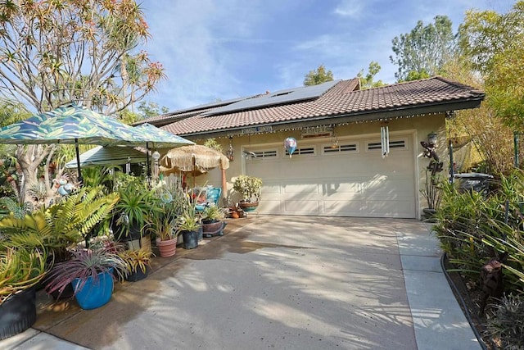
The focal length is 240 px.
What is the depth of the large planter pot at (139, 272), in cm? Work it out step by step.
Endpoints: (128, 281), (147, 265)
Actual size ~ 35.9 cm
Size in pixels = sqrt((147 - 128)**2 + (281 - 265)**2) = 25 px
Depth = focal length * actual size / size in pixels = 240 * 35.9 / 25 = 344.6 cm
